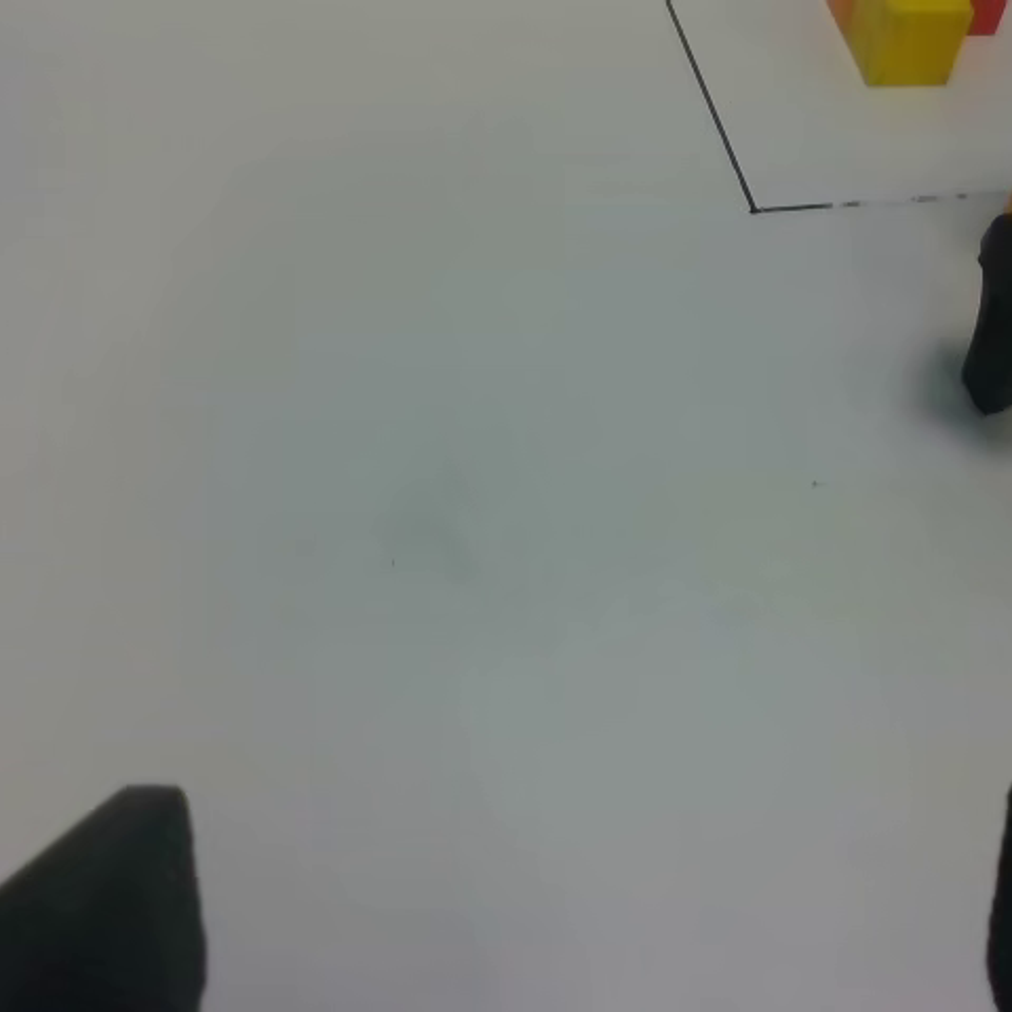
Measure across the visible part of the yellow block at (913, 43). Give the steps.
Actual span ≈ 5.3 cm
Edges: (848, 43), (960, 43)
Span in pixels = 960 - 848 = 112 px
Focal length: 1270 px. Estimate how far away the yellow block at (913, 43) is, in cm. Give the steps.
Depth = focal length * actual span / span in pixels = 1270 * 5.3 / 112 = 60.1 cm
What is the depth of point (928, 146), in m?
0.578
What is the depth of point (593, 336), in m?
0.487
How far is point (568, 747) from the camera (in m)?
0.381
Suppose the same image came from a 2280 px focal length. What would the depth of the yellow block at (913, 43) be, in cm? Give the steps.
Depth = focal length * actual span / span in pixels = 2280 * 5.3 / 112 = 107.9 cm
